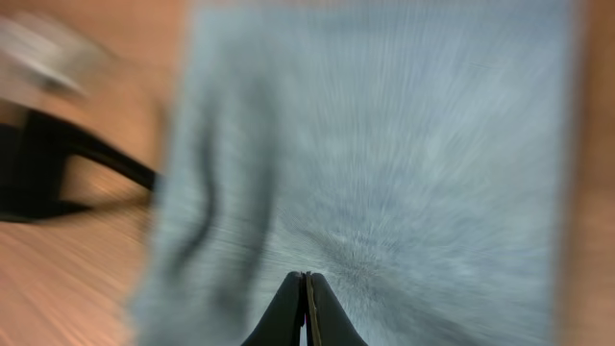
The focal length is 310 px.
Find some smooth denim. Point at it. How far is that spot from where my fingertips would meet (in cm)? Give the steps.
Where the fingertips would meet: pixel (304, 286), depth ≈ 9.5 cm
Smooth denim: pixel (404, 144), depth ≈ 22.2 cm
Forward = object depth - fingertip depth = 22.2 - 9.5 = 12.7 cm
Right of the fingertips ≈ 7.1 cm
Down from the fingertips ≈ -5.4 cm
Total distance = √(forward² + right² + down²) = √(12.7² + 7.1² + (-5.4)²) = 15.5 cm
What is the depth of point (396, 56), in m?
0.231
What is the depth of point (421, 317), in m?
0.206
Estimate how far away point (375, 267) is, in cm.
21.9
